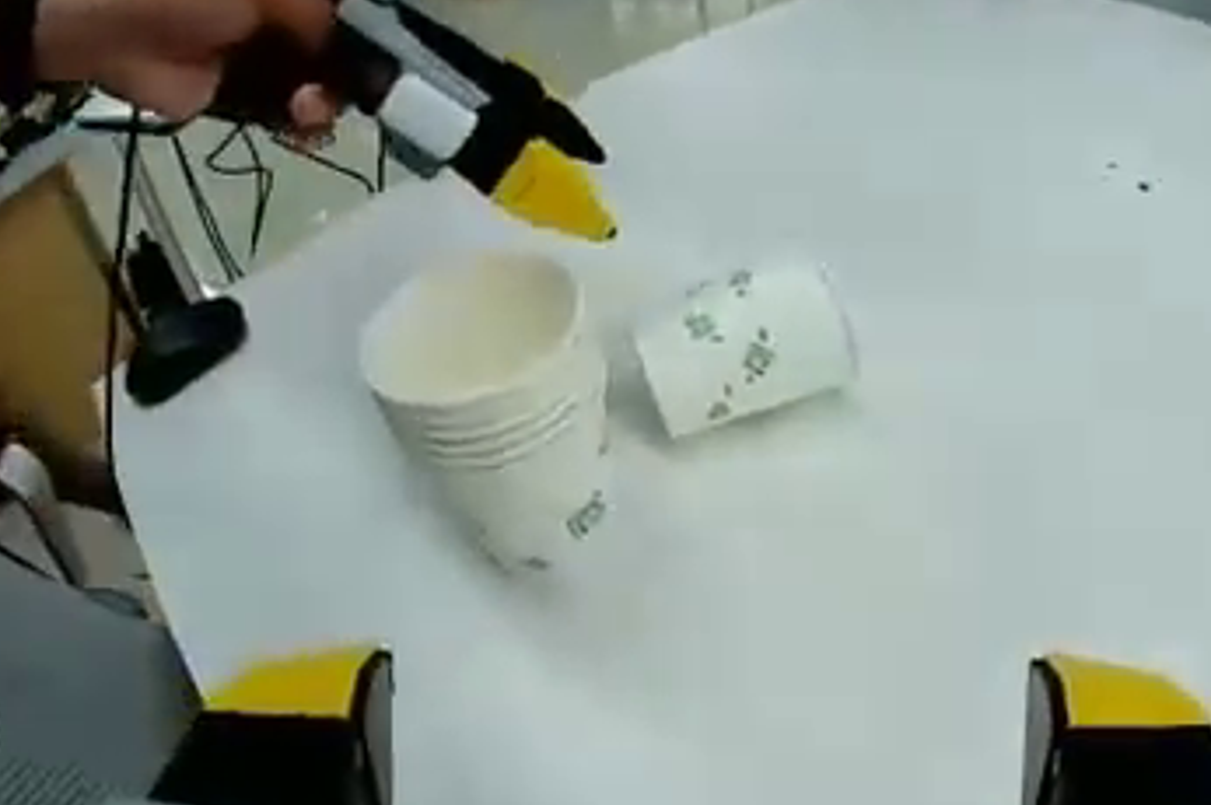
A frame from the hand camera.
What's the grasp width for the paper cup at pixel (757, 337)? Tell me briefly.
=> About 5.4 centimeters.
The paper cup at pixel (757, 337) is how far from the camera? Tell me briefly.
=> 29.1 centimeters, roughly.
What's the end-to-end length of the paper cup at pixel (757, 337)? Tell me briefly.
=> 8.1 centimeters end to end.
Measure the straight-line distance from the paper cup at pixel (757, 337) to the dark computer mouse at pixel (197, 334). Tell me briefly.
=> Somewhere around 36.7 centimeters.
